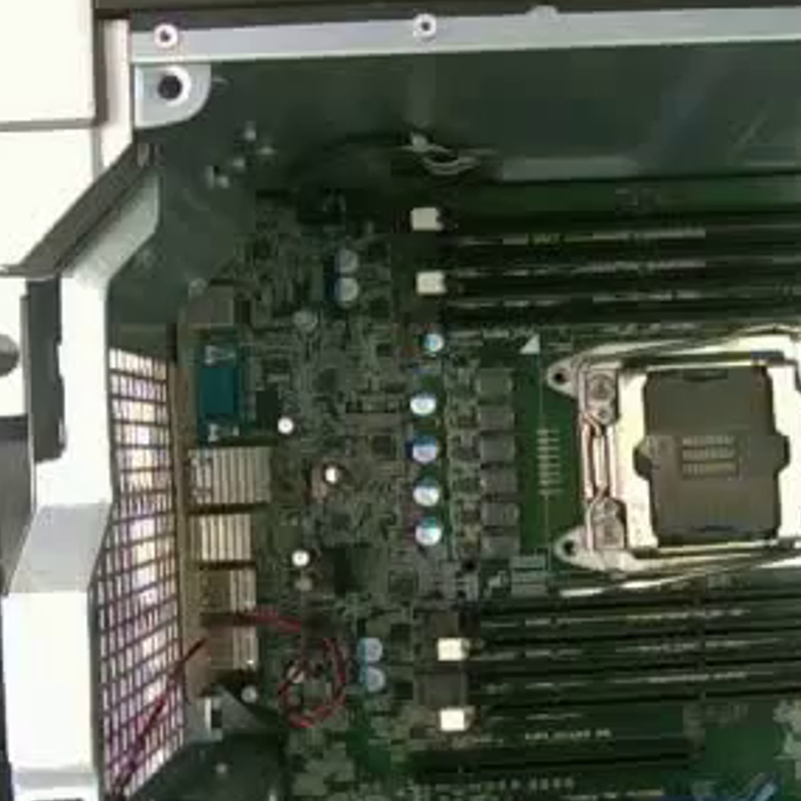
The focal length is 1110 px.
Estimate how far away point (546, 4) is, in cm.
21.5
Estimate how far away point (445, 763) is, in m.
0.357
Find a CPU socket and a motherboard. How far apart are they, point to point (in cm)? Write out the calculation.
CPU socket: pixel (709, 439), depth ≈ 36.1 cm
Motherboard: pixel (597, 490), depth ≈ 35.8 cm
Difference in the image plane ≈ 4.0 cm
Depth difference = 36.1 - 35.8 = 0.3 cm
Straight-line distance = √(difference in the image plane² + depth difference²) = √(4.0² + 0.3²) = 4.0 cm
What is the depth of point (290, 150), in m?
0.293
